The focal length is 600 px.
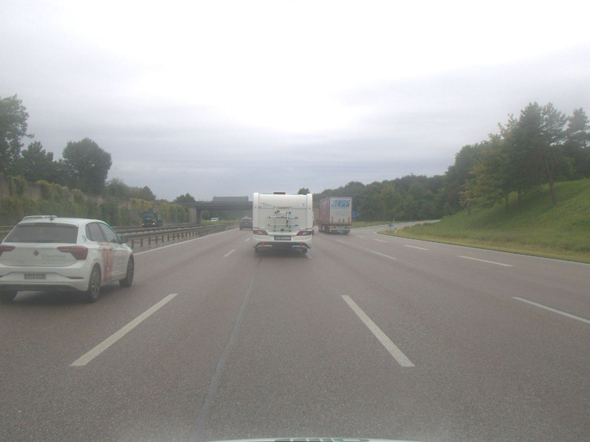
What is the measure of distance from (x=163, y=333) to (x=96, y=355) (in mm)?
1358

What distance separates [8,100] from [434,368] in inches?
2981

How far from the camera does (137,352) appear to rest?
6770mm

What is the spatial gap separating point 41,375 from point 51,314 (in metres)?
3.24

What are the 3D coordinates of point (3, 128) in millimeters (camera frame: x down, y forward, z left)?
(-9640, 64555, 31786)

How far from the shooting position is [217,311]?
32.2 feet

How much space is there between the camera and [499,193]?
64.8m

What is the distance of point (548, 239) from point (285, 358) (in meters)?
33.6

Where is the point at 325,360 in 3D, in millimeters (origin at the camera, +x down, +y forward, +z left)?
(1442, 6457, -331)

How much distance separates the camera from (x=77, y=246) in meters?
9.72

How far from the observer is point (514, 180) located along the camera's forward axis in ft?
208

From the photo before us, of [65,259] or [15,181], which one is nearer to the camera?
[65,259]

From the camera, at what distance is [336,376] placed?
5904 mm

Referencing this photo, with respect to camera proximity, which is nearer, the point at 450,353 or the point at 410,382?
the point at 410,382

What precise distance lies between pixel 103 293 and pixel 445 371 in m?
7.27

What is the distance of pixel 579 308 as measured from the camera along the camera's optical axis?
419 inches

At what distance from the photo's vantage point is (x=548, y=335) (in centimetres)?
817

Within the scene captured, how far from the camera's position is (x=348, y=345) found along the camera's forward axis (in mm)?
7244

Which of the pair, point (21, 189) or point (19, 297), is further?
point (21, 189)

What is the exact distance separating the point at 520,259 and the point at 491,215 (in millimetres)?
48928

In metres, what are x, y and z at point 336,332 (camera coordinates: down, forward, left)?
(1.45, 8.08, -0.56)

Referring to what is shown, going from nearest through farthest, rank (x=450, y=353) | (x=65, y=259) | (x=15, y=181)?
(x=450, y=353), (x=65, y=259), (x=15, y=181)

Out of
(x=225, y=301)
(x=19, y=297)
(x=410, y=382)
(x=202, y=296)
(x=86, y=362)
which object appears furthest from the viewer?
(x=202, y=296)
